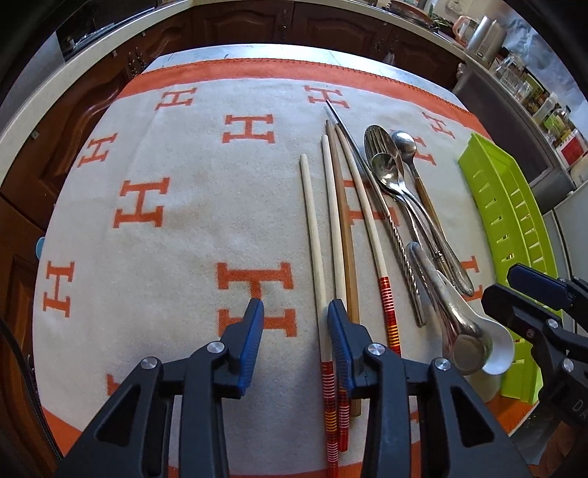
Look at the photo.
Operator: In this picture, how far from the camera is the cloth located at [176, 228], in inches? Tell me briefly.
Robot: Its depth is about 5.4 in.
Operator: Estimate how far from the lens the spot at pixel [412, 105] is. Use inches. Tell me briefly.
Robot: The spot at pixel [412, 105] sits about 9.7 in away.
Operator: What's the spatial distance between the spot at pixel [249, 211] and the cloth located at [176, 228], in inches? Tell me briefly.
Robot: The distance is about 2.0 in.
